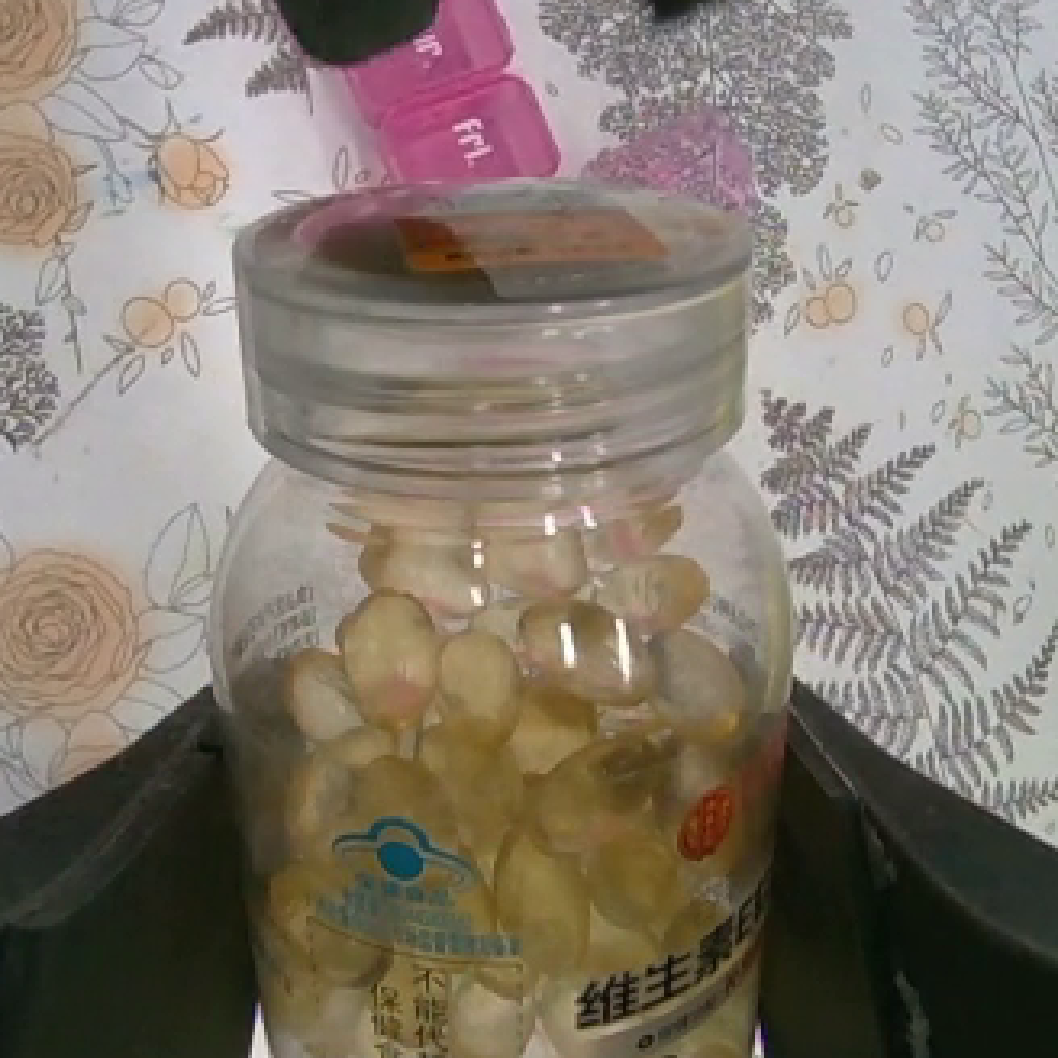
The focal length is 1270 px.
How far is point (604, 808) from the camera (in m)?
0.09
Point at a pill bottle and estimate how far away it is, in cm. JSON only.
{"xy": [504, 633], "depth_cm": 9.0}
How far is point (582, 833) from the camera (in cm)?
9.4
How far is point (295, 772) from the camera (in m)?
0.10
